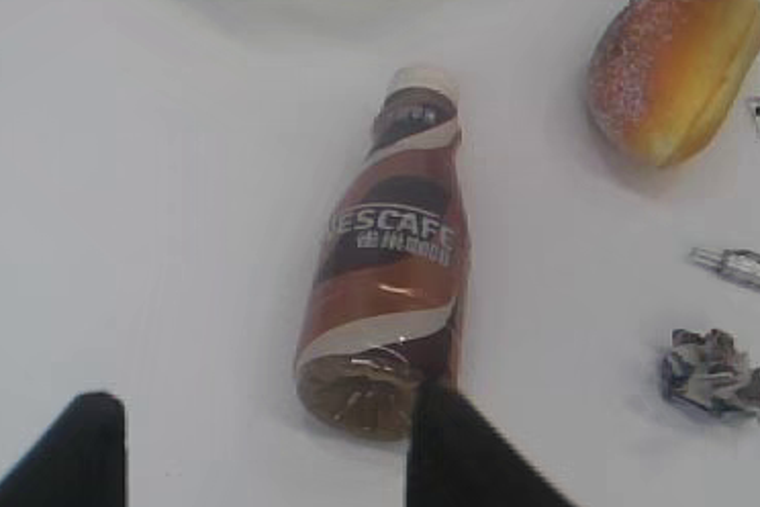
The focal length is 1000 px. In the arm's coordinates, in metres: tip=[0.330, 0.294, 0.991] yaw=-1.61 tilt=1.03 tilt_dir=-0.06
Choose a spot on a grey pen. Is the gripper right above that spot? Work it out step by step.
Grey pen: pixel (752, 270)
Going straight down, the gripper lands: below the image
Gap right in the image ~ 0.213 m
Gap up in the image ~ 0.186 m
Image right, in the arm's axes = (cos(yaw), sin(yaw)) = (cos(-1.61), sin(-1.61)) = (-0.039, -0.999)
Image up, in the arm's axes = (-sin(yaw), cos(yaw)) = (0.999, -0.039)
Move = gap right * image right + gap up * image up = 0.213 * (-0.039, -0.999) + 0.186 * (0.999, -0.039) = (0.178, -0.220) m
Target = tip + move = (0.330, 0.294) + (0.178, -0.220) = (0.508, 0.074) m
Length of the move = sqrt(0.178**2 + (-0.220)**2) = 0.283 m
Lined up (within 0.02 m)? 0.283 >= 0.02, so no
